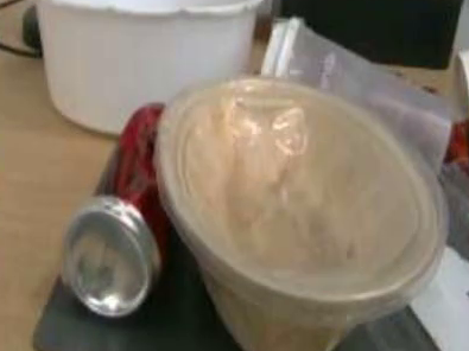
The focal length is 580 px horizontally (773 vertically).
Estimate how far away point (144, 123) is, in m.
0.37
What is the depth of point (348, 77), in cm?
44.0
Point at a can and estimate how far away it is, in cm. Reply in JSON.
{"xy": [118, 234], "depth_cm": 28.2}
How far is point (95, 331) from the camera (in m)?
0.29
